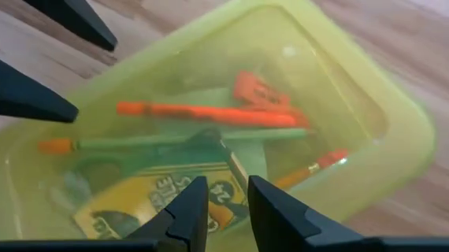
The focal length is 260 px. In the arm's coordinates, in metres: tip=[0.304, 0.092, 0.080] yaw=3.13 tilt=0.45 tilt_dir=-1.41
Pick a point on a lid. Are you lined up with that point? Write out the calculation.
Lid: pixel (226, 193)
Spot straight below the gripper: (229, 175)
Error right in the picture: about -0.003 m
Error up in the picture: about -0.013 m
Picture right, in the arm's axes = (cos(yaw), sin(yaw)) = (cos(3.13), sin(3.13)) = (-1.000, 0.012)
Picture up, in the arm's axes = (-sin(yaw), cos(yaw)) = (-0.012, -1.000)
Move = error right * picture right + error up * picture up = -0.003 * (-1.000, 0.012) + (-0.013) * (-0.012, -1.000) = (0.003, 0.013) m
New position = tip + move = (0.304, 0.092) + (0.003, 0.013) = (0.307, 0.105) m
Length of the move = sqrt(0.003^2 + 0.013^2) = 0.013 m
Lined up (within 0.02 m)? 0.013 < 0.02, so yes
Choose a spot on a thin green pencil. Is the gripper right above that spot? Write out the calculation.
Thin green pencil: pixel (187, 142)
Spot straight below the gripper: (229, 175)
Error right in the picture: about -0.033 m
Error up in the picture: about 0.027 m
Picture right, in the arm's axes = (cos(yaw), sin(yaw)) = (cos(3.13), sin(3.13)) = (-1.000, 0.012)
Picture up, in the arm's axes = (-sin(yaw), cos(yaw)) = (-0.012, -1.000)
Move = error right * picture right + error up * picture up = -0.033 * (-1.000, 0.012) + 0.027 * (-0.012, -1.000) = (0.033, -0.027) m
New position = tip + move = (0.304, 0.092) + (0.033, -0.027) = (0.337, 0.065) m
Length of the move = sqrt(0.033^2 + (-0.027)^2) = 0.043 m
Lined up (within 0.02 m)? 0.043 >= 0.02, so no
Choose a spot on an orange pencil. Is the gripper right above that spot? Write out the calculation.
Orange pencil: pixel (202, 114)
Spot straight below the gripper: (229, 175)
Error right in the picture: about -0.022 m
Error up in the picture: about 0.049 m
Picture right, in the arm's axes = (cos(yaw), sin(yaw)) = (cos(3.13), sin(3.13)) = (-1.000, 0.012)
Picture up, in the arm's axes = (-sin(yaw), cos(yaw)) = (-0.012, -1.000)
Move = error right * picture right + error up * picture up = -0.022 * (-1.000, 0.012) + 0.049 * (-0.012, -1.000) = (0.021, -0.049) m
New position = tip + move = (0.304, 0.092) + (0.021, -0.049) = (0.325, 0.043) m
Length of the move = sqrt(0.021^2 + (-0.049)^2) = 0.053 m
Lined up (within 0.02 m)? 0.053 >= 0.02, so no
